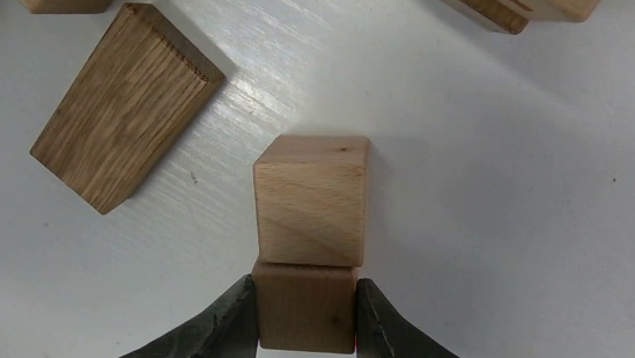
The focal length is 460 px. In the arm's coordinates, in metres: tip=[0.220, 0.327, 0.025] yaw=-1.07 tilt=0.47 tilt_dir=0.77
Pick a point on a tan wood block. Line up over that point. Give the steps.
Tan wood block: pixel (304, 309)
Going straight down, the gripper lands at: (307, 287)
Error right in the image ≈ 0.003 m
Error up in the image ≈ 0.004 m
Image right, in the arm's axes = (cos(yaw), sin(yaw)) = (cos(-1.07), sin(-1.07)) = (0.480, -0.877)
Image up, in the arm's axes = (-sin(yaw), cos(yaw)) = (0.877, 0.480)
Move = error right × image right + error up × image up = 0.003 × (0.480, -0.877) + 0.004 × (0.877, 0.480) = (0.005, -0.001) m
Target = tip + move = (0.220, 0.327) + (0.005, -0.001) = (0.225, 0.326) m
Length of the move = √(0.005² + (-0.001)²) = 0.005 m
Lined up before moving (within 0.02 m)? 0.005 < 0.02, so yes
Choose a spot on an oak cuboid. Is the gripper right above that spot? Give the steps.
Oak cuboid: pixel (124, 108)
Going straight down, the gripper lands at: (307, 287)
Error right in the image ≈ -0.052 m
Error up in the image ≈ 0.057 m
Image right, in the arm's axes = (cos(yaw), sin(yaw)) = (cos(-1.07), sin(-1.07)) = (0.480, -0.877)
Image up, in the arm's axes = (-sin(yaw), cos(yaw)) = (0.877, 0.480)
Move = error right × image right + error up × image up = -0.052 × (0.480, -0.877) + 0.057 × (0.877, 0.480) = (0.025, 0.073) m
Target = tip + move = (0.220, 0.327) + (0.025, 0.073) = (0.245, 0.400) m
Length of the move = √(0.025² + 0.073²) = 0.077 m
Lined up (within 0.02 m)? 0.077 ≥ 0.02, so no
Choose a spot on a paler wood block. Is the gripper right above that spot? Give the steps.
Paler wood block: pixel (311, 198)
Going straight down, the gripper lands at: (307, 287)
Error right in the image ≈ 0.005 m
Error up in the image ≈ 0.038 m
Image right, in the arm's axes = (cos(yaw), sin(yaw)) = (cos(-1.07), sin(-1.07)) = (0.480, -0.877)
Image up, in the arm's axes = (-sin(yaw), cos(yaw)) = (0.877, 0.480)
Move = error right × image right + error up × image up = 0.005 × (0.480, -0.877) + 0.038 × (0.877, 0.480) = (0.036, 0.014) m
Target = tip + move = (0.220, 0.327) + (0.036, 0.014) = (0.256, 0.341) m
Length of the move = √(0.036² + 0.014²) = 0.039 m
Lined up (within 0.02 m)? 0.039 ≥ 0.02, so no
